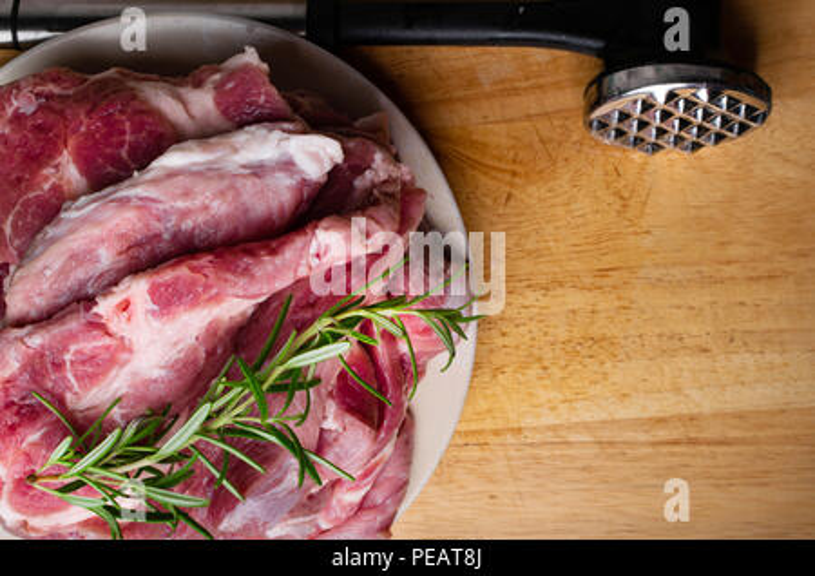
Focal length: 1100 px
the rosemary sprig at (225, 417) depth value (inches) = 15.5
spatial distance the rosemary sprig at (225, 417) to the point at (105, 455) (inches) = 1.7
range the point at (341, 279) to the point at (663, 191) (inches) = 6.5
